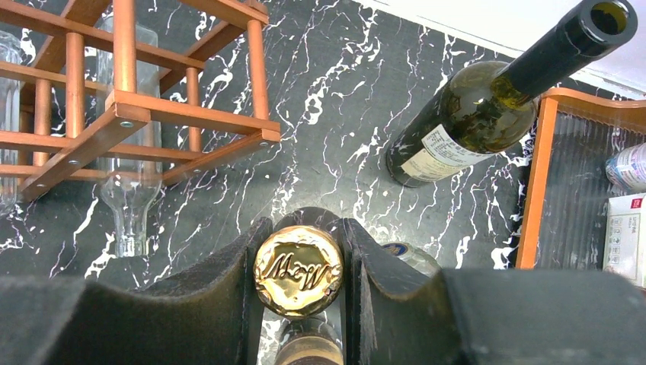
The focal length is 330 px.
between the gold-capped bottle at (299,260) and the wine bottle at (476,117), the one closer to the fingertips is the gold-capped bottle.
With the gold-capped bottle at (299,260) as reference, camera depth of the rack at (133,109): farther.
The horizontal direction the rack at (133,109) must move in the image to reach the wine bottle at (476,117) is right.
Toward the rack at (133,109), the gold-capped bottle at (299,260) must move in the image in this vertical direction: up.
